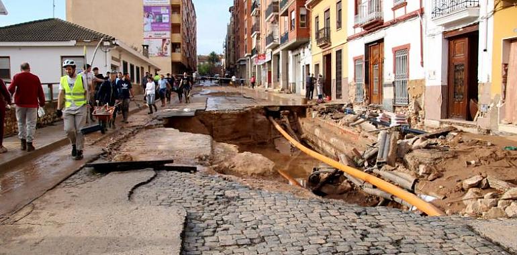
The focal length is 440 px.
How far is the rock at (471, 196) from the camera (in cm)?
636.7
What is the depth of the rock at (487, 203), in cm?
563.7
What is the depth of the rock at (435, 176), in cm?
752.7
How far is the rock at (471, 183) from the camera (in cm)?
671.5
